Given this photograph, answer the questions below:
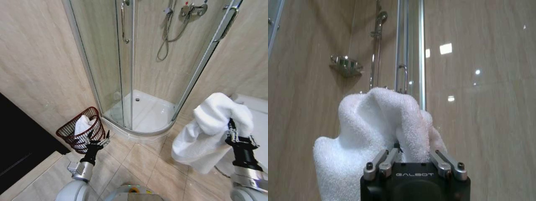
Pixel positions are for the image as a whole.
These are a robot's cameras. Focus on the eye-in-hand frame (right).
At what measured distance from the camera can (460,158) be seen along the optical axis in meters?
0.743

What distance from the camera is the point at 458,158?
748 mm
